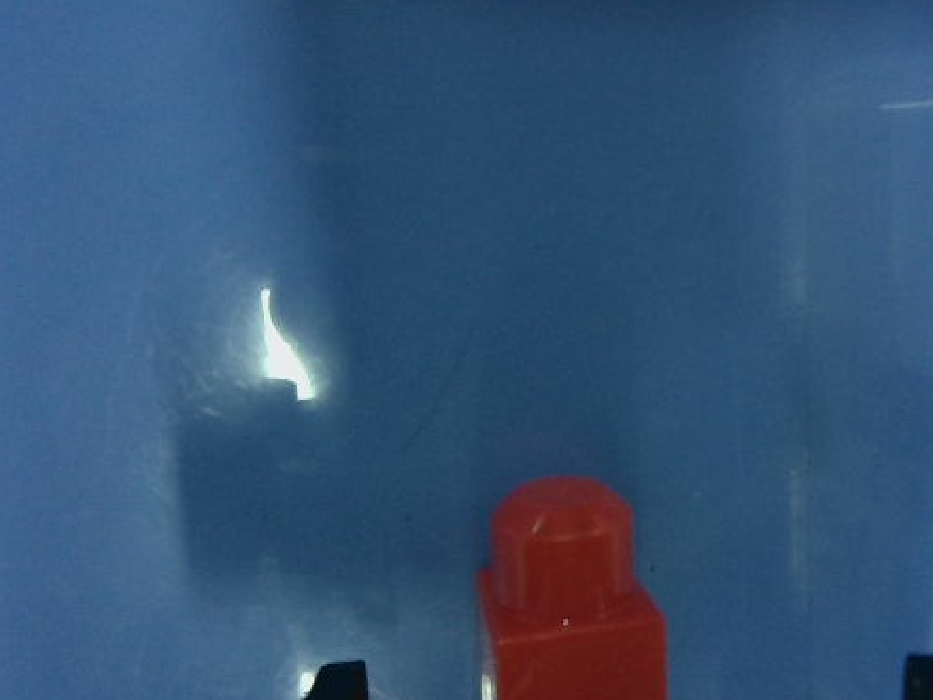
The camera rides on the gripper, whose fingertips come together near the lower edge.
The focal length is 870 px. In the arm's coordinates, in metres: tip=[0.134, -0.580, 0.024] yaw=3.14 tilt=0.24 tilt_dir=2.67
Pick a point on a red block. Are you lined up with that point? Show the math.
Red block: pixel (576, 670)
Going straight down, the gripper lands at: (629, 676)
Offset right in the picture ≈ -0.011 m
Offset up in the picture ≈ 0.005 m
Picture right, in the arm's axes = (cos(yaw), sin(yaw)) = (cos(3.14), sin(3.14)) = (-1.000, 0.002)
Picture up, in the arm's axes = (-sin(yaw), cos(yaw)) = (-0.002, -1.000)
Move = offset right · picture right + offset up · picture up = -0.011 · (-1.000, 0.002) + 0.005 · (-0.002, -1.000) = (0.011, -0.005) m
New position = tip + move = (0.134, -0.580) + (0.011, -0.005) = (0.145, -0.585) m
Distance to move = √(0.011² + (-0.005)²) = 0.012 m
Lined up (within 0.02 m)? 0.012 < 0.02, so yes
